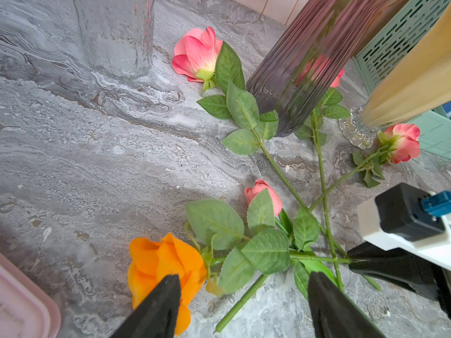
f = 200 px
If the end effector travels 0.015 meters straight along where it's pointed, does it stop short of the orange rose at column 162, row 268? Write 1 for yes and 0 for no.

1

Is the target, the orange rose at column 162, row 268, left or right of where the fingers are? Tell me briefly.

I'm going with left.

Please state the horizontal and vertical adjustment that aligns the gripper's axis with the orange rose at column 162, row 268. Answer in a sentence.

It's 0.055 meters to the left and 0.030 meters down in the gripper's frame.

